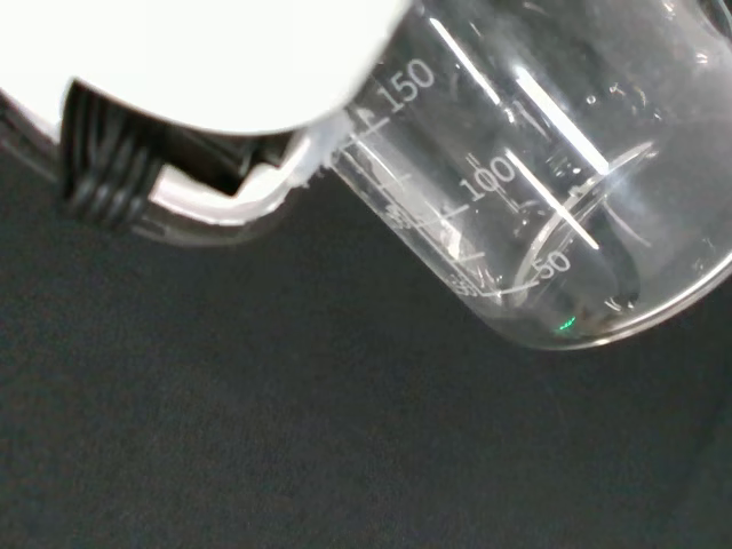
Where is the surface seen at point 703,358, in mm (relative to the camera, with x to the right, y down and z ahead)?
(145, 36, 305)

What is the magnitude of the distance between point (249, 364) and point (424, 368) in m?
0.068

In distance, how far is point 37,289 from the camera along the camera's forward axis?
0.240 metres

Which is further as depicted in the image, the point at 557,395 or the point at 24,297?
the point at 557,395

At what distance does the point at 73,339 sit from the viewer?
9.58 inches

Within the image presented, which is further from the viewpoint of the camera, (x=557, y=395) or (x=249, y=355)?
(x=557, y=395)

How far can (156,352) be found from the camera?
250mm

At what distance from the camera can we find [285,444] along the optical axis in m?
0.263

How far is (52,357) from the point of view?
0.242m

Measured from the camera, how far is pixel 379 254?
10.55 inches

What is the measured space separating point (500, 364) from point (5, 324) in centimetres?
18.2

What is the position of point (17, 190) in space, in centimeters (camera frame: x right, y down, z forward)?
(-11.8, -2.9, 23.7)

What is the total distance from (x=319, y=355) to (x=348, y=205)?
0.058 metres

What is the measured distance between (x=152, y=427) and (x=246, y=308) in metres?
0.053

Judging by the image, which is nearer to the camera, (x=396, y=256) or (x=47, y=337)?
(x=47, y=337)

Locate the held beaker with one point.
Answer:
(539,195)

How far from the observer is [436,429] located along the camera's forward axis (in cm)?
27.7

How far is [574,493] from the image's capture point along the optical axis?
0.294m
